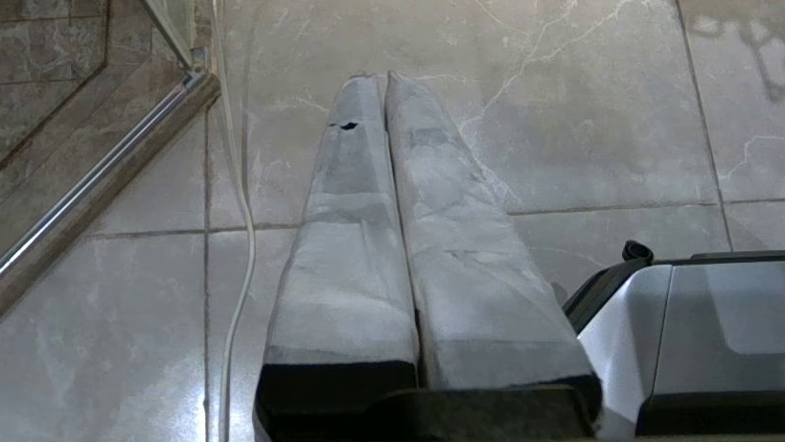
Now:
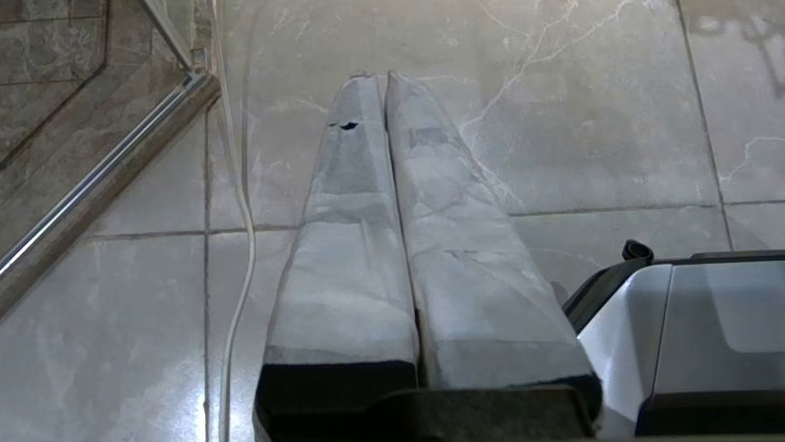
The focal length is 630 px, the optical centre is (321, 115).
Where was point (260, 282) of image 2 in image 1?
[260, 280]
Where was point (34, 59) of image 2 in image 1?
[35, 59]
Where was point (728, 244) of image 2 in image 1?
[728, 243]
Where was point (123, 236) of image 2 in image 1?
[123, 235]
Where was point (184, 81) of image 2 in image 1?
[184, 79]
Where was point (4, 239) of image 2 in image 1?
[4, 237]
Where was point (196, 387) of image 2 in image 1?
[196, 386]
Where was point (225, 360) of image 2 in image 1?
[225, 359]
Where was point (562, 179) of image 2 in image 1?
[561, 178]
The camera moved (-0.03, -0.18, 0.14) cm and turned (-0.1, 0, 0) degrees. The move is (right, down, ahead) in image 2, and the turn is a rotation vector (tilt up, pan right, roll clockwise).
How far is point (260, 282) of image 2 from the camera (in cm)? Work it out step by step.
In image 1: (260, 280)
Lens distortion: small
With the camera's turn undone = (260, 280) rotated by (0.1, 0, 0) degrees = (260, 279)
Disparity in y = 279 - 282 = -3 px, too small to triangulate
Depth by eye ≈ 60.7 cm
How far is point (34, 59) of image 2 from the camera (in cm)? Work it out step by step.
In image 1: (35, 59)
Lens distortion: small
With the camera's turn undone = (35, 59) rotated by (0.1, 0, 0) degrees = (35, 58)
Disparity in x = 35 - 34 = 1 px, too small to triangulate
Depth by eye ≈ 64.9 cm
